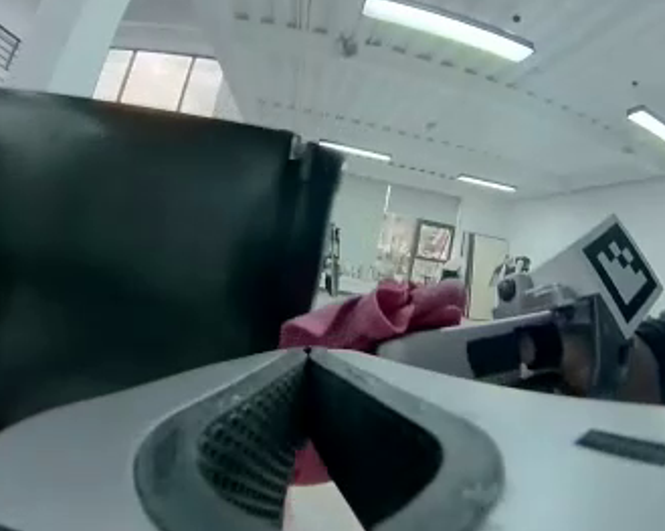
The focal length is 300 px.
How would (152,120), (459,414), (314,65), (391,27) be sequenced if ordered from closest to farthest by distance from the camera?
(459,414)
(152,120)
(391,27)
(314,65)

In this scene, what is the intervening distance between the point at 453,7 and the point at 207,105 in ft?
17.777

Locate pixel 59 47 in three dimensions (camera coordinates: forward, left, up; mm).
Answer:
(592, 885, 667)

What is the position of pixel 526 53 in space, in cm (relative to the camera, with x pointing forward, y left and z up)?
(155.9, -135.0, 133.4)

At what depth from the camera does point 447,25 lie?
1473mm

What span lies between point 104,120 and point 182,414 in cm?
21.0

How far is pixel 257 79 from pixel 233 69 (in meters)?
0.624

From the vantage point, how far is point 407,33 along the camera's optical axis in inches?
80.35

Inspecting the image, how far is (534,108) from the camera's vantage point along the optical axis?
2580 mm

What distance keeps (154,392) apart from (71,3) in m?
1.320

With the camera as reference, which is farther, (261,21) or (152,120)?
(261,21)

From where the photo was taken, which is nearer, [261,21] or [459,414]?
[459,414]

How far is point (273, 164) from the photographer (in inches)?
7.92

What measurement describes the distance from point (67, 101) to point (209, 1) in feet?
7.848

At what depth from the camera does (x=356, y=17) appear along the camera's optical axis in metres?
1.932

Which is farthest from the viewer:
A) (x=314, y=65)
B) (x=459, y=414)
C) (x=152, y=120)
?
(x=314, y=65)

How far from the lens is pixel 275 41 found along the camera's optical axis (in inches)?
85.52

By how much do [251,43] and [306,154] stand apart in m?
2.778

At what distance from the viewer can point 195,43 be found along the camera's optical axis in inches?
196.43

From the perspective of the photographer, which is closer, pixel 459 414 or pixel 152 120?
pixel 459 414

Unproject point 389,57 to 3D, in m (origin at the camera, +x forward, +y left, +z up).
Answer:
(2.308, -0.550, 1.826)

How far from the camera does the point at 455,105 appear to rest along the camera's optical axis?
3.104m

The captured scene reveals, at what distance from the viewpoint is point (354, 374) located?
0.325ft
